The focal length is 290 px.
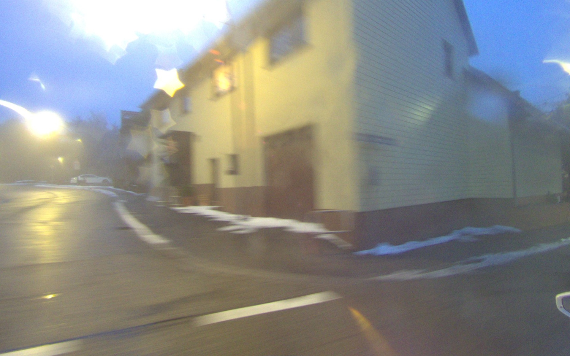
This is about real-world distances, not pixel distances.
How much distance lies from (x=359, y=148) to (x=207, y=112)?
24.3ft

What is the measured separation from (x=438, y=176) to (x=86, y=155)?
42.9 m

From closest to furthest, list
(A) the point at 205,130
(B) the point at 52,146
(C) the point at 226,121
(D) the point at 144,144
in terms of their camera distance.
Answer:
(C) the point at 226,121
(A) the point at 205,130
(D) the point at 144,144
(B) the point at 52,146

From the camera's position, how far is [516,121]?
429 inches

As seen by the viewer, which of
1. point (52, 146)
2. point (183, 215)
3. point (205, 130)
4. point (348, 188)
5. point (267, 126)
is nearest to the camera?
point (348, 188)

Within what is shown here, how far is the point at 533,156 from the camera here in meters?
12.2

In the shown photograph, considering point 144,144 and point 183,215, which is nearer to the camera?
point 183,215

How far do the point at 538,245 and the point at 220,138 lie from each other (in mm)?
10076

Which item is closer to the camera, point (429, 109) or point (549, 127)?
point (429, 109)

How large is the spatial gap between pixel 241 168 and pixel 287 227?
3.06 meters

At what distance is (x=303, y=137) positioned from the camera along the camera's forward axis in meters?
7.64

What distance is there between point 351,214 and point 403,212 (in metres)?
2.28

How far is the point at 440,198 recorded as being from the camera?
9.22 metres

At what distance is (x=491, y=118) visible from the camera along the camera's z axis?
1044 cm

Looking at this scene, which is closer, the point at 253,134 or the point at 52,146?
the point at 253,134

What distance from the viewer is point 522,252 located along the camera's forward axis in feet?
22.5

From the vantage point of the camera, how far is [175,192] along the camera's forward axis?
485 inches

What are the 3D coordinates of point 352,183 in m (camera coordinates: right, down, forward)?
(1.40, 0.07, 6.30)

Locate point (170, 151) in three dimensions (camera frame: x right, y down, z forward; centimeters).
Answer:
(-493, -118, 1234)

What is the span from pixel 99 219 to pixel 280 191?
6482 mm

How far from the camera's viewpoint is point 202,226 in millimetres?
8192

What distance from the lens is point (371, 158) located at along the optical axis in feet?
22.1

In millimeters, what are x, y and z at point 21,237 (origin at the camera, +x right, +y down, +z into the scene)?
(-6494, 1349, 7134)
